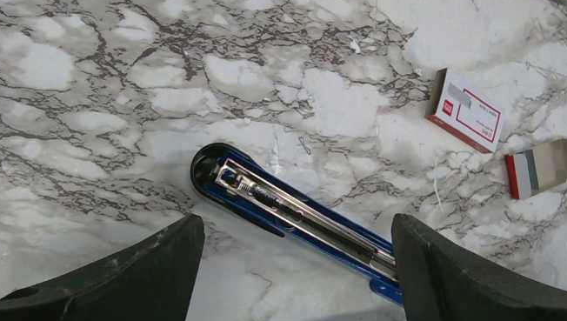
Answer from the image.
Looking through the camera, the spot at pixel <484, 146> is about 0.28 meters away.
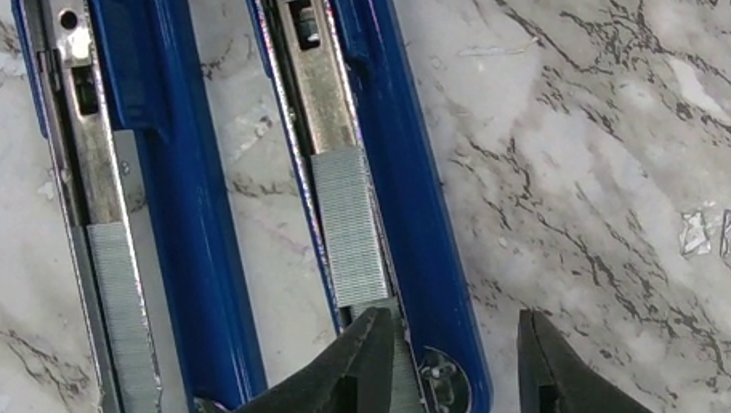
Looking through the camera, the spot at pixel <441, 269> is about 0.18 meters away.
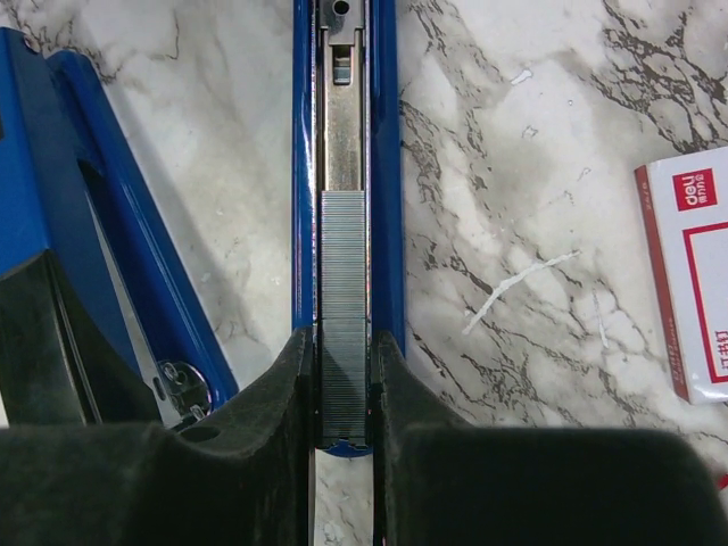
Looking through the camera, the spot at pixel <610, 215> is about 0.15 meters away.
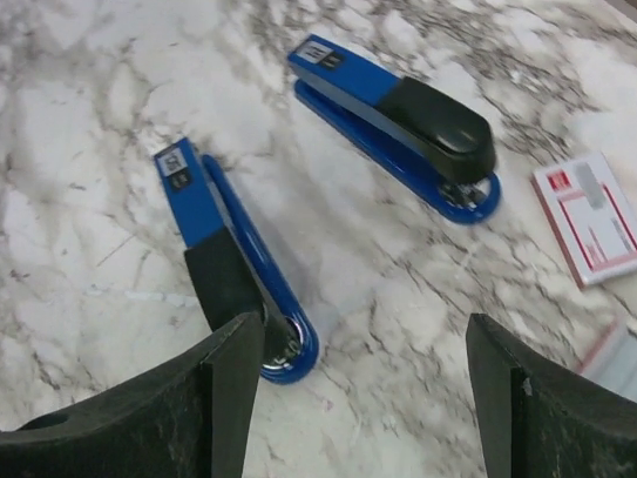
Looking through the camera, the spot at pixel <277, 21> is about 0.37 meters away.
